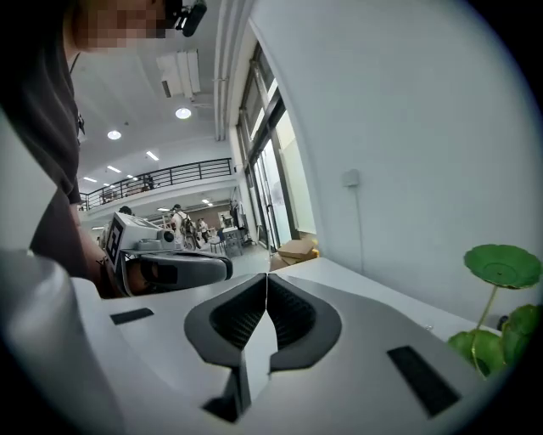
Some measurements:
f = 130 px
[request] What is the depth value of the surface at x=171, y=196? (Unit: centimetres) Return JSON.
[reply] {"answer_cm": 430.2}
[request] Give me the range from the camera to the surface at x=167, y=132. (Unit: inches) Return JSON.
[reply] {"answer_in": 156.9}
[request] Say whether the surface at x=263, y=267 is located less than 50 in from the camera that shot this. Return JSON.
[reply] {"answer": false}
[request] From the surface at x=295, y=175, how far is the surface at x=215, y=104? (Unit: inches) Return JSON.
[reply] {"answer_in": 155.8}
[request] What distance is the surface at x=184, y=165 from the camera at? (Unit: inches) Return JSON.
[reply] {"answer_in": 174.1}
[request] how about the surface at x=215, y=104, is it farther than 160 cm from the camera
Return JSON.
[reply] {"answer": true}
